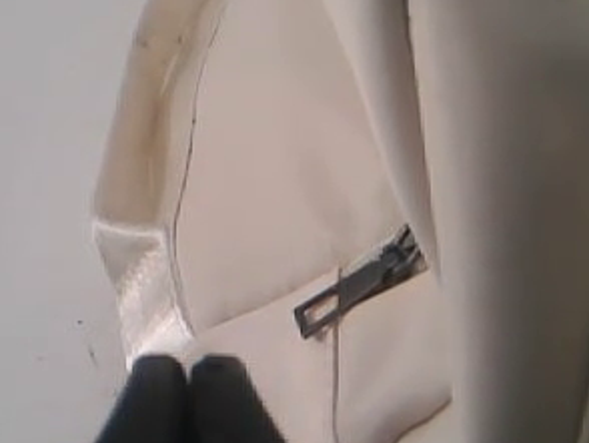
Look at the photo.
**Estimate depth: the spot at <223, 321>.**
Roughly 283 mm.

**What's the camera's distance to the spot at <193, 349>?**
Looks like 280 mm.

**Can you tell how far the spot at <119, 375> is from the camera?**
The depth is 287 mm.

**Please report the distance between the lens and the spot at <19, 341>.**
Around 294 mm.

